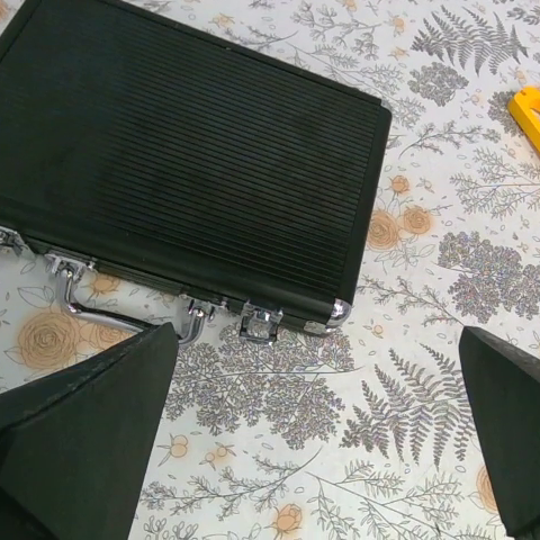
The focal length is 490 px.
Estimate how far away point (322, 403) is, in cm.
37.7
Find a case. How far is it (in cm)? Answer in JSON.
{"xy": [147, 147], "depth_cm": 34.0}
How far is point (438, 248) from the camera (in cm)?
45.2
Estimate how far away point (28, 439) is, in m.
0.077
